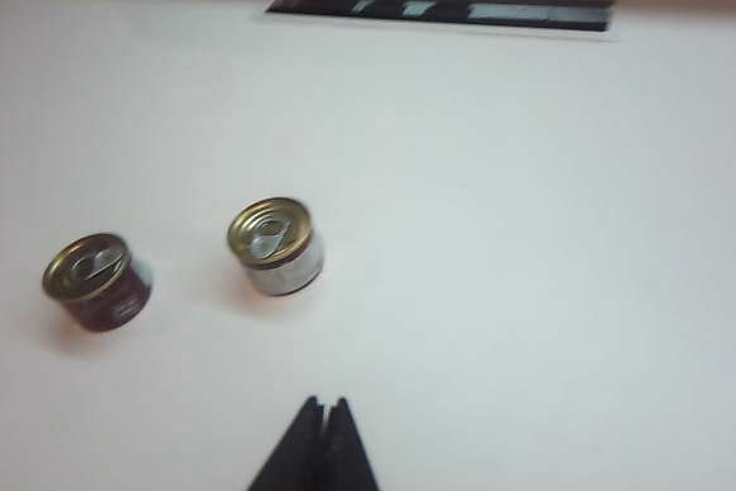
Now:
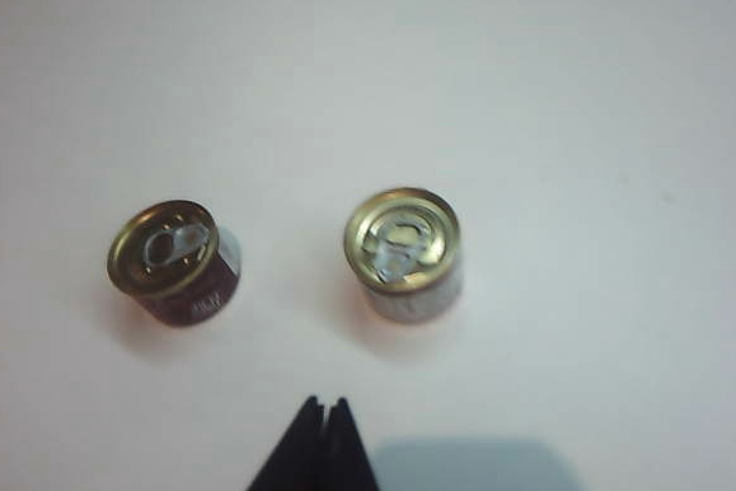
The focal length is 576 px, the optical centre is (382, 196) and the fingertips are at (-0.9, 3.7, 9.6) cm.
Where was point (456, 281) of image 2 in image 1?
[317, 257]
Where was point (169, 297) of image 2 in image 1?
[93, 299]
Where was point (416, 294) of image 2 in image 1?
[282, 264]
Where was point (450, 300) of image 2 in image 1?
[314, 273]
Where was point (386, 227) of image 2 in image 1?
[259, 226]
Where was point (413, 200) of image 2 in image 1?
[278, 205]
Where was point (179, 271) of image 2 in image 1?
[100, 281]
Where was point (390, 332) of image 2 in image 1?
[271, 304]
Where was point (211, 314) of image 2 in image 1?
[130, 318]
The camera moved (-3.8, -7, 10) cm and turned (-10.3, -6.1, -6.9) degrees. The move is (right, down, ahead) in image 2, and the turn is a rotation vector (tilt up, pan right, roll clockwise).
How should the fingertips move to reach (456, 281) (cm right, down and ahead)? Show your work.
Match in image 1: (317, 257)
Lens distortion: small
Corrected for the turn = (317, 257) rotated by (10.3, 6.1, 6.9) degrees = (378, 149)
Shift in y = 149 − 281 = -132 px
Pixels from centre = 149 − 196 = -47 px
Depth = (focal length × move down − pixels from centre × move ahead) ÷ shift = (576 × (-7) − (-47) × 10) ÷ (-132) = (-4032 − (-470)) ÷ (-132) = -3562 ÷ (-132) = 27.0 cm
Right of the camera = (x − centre x) × depth ÷ focal length = (456 − 382) × 27.0 ÷ 576 = 3.5 cm
Down from the camera = (y − centre y) × depth ÷ focal length = (281 − 196) × 27.0 ÷ 576 = 4.0 cm
From the fingertips = (right, down, depth) − fingertips = (3.5, 4.0, 27.0) − (-0.9, 3.7, 9.6) = (4.4, 0.3, 17.4) cm
Would closing now pinch that exact spot? no
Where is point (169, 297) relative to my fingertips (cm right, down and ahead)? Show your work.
Match in image 1: (93, 299)
Lens distortion: small
Corrected for the turn = (93, 299) rotated by (10.3, 6.1, 6.9) degrees = (165, 162)
Shift in y = 162 − 297 = -135 px
Pixels from centre = 162 − 196 = -34 px
Depth = (focal length × move down − pixels from centre × move ahead) ÷ shift = (576 × (-7) − (-34) × 10) ÷ (-135) = (-4032 − (-340)) ÷ (-135) = -3692 ÷ (-135) = 27.3 cm
Right of the camera = (x − centre x) × depth ÷ focal length = (169 − 382) × 27.3 ÷ 576 = -10.1 cm
Down from the camera = (y − centre y) × depth ÷ focal length = (297 − 196) × 27.3 ÷ 576 = 4.8 cm
From the fingertips = (right, down, depth) − fingertips = (-10.1, 4.8, 27.3) − (-0.9, 3.7, 9.6) = (-9.2, 1.1, 17.7) cm
Would closing now pinch that exact spot? no
